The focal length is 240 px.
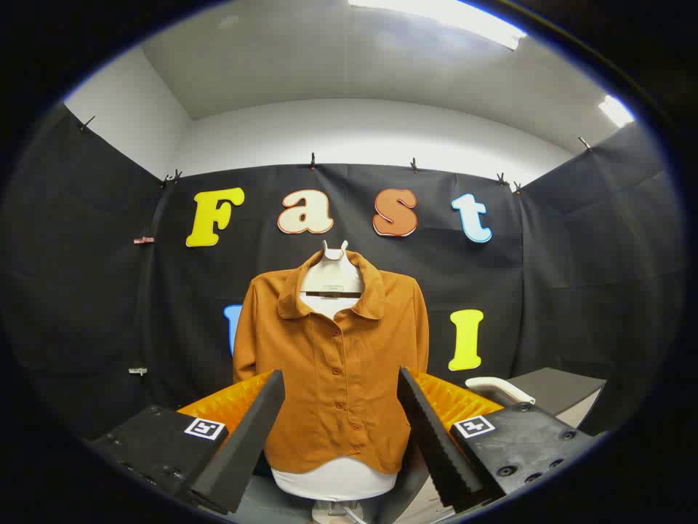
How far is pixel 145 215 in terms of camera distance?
0.873 metres

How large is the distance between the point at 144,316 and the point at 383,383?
1078 mm

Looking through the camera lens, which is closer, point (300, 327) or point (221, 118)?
point (300, 327)

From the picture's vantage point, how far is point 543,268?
2.970ft

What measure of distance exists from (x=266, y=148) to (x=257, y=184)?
0.479 metres

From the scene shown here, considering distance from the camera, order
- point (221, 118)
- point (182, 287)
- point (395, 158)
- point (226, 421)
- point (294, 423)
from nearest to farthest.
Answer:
1. point (226, 421)
2. point (294, 423)
3. point (182, 287)
4. point (395, 158)
5. point (221, 118)

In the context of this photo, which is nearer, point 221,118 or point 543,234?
point 543,234

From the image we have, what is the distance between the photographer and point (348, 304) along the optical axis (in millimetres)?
502

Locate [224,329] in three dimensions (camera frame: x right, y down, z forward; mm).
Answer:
(-506, 309, 836)

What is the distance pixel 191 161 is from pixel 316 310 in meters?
1.608

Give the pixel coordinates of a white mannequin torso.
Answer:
(332,482)

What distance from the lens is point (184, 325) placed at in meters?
0.813

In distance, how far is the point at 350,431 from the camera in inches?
15.24

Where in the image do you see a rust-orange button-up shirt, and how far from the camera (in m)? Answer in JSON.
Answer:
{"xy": [334, 363], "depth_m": 0.455}

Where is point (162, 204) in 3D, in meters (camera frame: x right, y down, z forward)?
(-0.996, -0.374, 0.954)

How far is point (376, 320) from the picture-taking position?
490 mm

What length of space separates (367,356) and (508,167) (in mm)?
1698

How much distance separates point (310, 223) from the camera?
38.83 inches

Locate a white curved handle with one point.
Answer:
(500, 388)

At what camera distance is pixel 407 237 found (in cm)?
101.6
